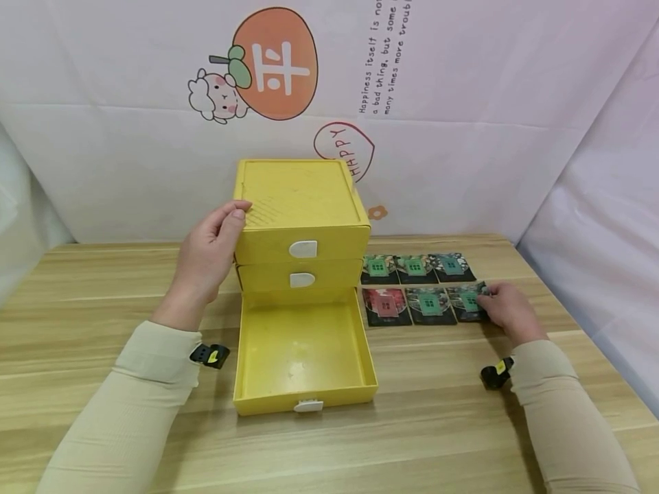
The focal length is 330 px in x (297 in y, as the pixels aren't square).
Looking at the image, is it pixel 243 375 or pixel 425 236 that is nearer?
pixel 243 375

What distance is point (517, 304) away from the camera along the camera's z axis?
520 mm

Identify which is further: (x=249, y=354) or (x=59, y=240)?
(x=59, y=240)

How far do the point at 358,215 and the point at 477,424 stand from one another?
362 millimetres

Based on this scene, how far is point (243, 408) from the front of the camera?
41.8cm

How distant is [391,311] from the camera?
1.949 feet

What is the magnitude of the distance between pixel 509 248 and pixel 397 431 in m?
0.54

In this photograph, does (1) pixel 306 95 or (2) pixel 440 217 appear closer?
(1) pixel 306 95

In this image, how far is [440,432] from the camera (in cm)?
43.5

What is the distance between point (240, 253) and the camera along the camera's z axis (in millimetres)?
447

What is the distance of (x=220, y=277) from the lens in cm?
38.1

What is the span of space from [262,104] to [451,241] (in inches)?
20.38

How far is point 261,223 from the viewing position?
1.408 ft

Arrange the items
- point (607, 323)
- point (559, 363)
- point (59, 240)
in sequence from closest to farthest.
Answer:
point (559, 363)
point (607, 323)
point (59, 240)

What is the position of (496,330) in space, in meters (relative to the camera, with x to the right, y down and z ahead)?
(0.298, 0.167, 0.577)

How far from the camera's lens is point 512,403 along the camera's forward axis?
0.47 meters

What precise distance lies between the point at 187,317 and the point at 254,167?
11.69 inches

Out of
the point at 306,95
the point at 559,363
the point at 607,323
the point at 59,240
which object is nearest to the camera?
the point at 559,363

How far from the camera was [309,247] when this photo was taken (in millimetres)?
437

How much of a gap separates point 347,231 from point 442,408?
1.023ft

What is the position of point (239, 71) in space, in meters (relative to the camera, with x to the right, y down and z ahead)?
(-0.132, -0.286, 0.479)

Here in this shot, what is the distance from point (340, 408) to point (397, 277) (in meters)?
0.30

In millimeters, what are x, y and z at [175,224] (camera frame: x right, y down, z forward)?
(-307, -51, 661)
